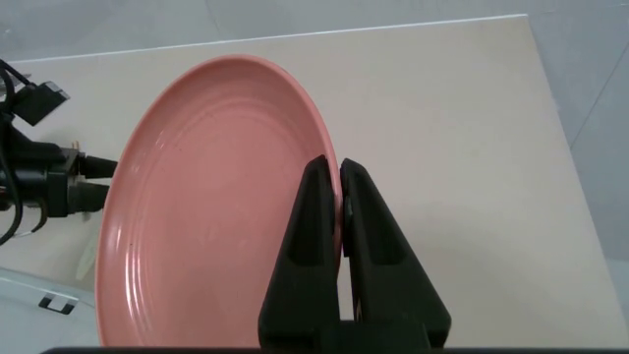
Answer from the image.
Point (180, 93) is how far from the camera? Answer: Approx. 16.8cm
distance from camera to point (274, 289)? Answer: Approx. 7.2cm
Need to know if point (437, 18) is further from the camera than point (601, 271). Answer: Yes
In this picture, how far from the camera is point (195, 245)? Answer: Approx. 16.6cm
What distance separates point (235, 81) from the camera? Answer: Approx. 15.6cm
